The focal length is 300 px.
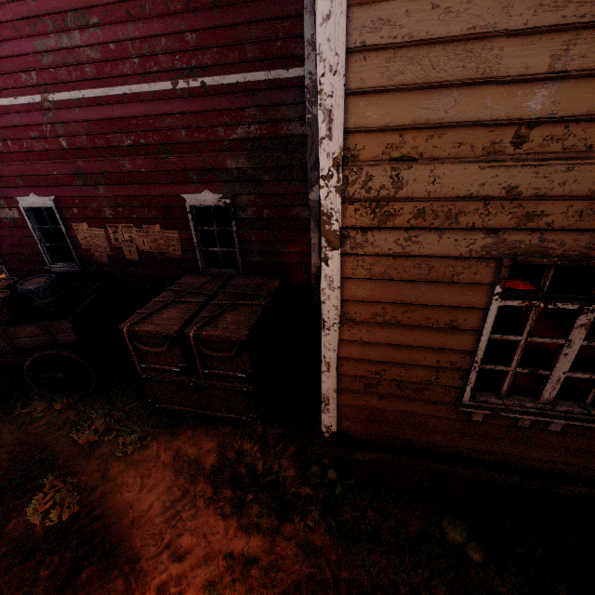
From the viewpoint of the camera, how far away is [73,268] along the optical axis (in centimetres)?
690

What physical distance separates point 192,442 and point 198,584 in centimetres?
182

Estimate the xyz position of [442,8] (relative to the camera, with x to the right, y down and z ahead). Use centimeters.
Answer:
(80, -159, 164)

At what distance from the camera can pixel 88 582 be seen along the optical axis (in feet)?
10.8

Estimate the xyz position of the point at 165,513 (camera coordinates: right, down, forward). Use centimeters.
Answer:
(-171, 279, 385)

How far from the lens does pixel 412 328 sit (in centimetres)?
262

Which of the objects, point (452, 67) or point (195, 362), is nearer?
point (452, 67)

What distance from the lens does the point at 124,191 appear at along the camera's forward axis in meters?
5.79

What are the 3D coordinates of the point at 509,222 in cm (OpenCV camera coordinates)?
(147, -52, 205)

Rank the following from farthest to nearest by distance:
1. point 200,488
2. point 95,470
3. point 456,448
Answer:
point 95,470 → point 200,488 → point 456,448

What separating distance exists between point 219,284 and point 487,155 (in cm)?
470

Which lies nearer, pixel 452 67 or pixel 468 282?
pixel 452 67

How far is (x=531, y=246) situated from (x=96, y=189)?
7042 millimetres

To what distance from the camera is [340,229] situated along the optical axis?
2301 mm

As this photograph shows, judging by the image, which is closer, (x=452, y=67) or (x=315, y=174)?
(x=452, y=67)

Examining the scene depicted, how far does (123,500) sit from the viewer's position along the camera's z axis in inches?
158

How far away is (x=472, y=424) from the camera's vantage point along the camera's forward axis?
298 centimetres

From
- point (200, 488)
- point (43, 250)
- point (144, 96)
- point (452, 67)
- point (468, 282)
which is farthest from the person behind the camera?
point (43, 250)

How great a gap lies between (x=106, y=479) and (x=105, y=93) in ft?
20.0

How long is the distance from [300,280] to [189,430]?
3299 mm

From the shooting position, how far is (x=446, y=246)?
2.22 m

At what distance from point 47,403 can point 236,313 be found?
4.22 metres

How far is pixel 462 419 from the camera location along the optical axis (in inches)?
117
